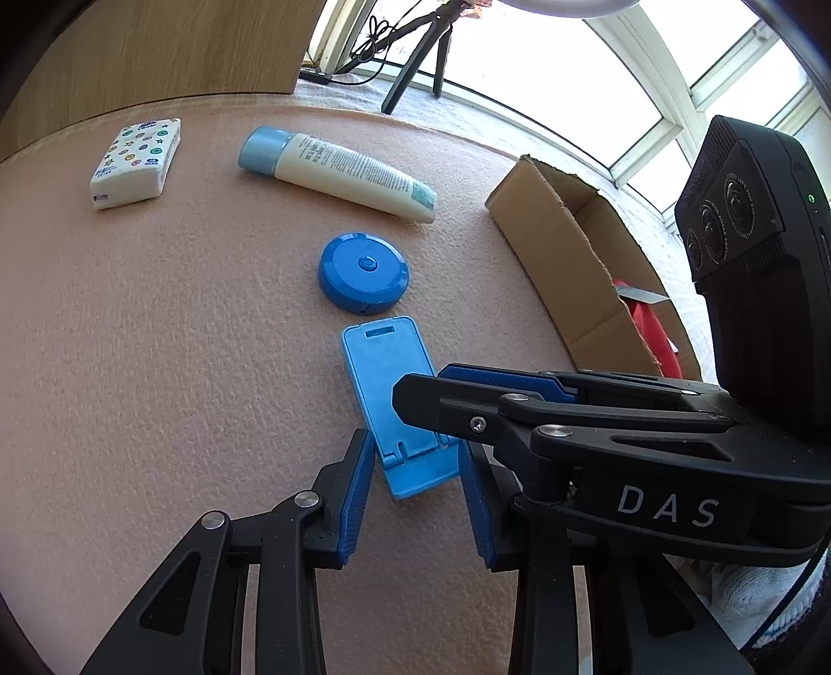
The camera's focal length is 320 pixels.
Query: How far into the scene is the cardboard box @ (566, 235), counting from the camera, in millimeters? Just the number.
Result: 206
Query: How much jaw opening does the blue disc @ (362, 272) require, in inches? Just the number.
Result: 1.9
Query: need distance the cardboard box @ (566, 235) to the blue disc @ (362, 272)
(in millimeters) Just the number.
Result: 152
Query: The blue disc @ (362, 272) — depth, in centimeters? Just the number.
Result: 16.1
